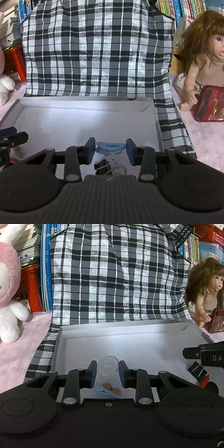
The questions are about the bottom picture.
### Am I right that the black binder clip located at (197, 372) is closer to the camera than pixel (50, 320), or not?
yes

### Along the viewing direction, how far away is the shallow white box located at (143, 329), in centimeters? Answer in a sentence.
From the lens, the shallow white box located at (143, 329) is about 26.5 cm away.

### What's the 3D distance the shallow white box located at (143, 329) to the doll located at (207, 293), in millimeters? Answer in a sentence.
Between the shallow white box located at (143, 329) and the doll located at (207, 293), the distance is 291 mm.

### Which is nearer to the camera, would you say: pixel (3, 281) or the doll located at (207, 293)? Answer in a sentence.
Between pixel (3, 281) and the doll located at (207, 293), the one that comes first in depth is pixel (3, 281).

